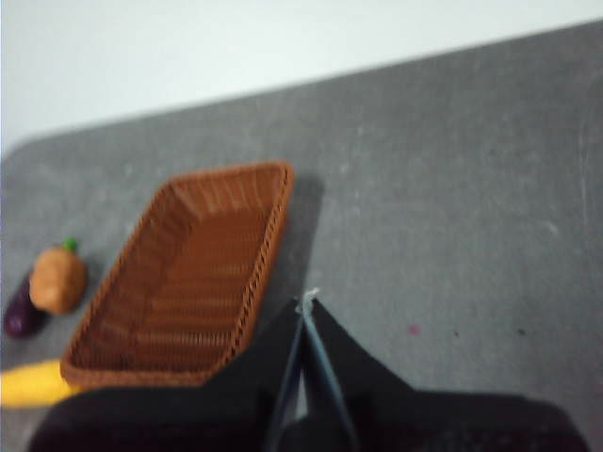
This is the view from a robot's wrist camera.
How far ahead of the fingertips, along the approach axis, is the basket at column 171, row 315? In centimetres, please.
Roughly 29.8 centimeters.
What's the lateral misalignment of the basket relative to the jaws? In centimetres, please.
15.6 centimeters to the left.
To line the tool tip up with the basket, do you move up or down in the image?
Down.
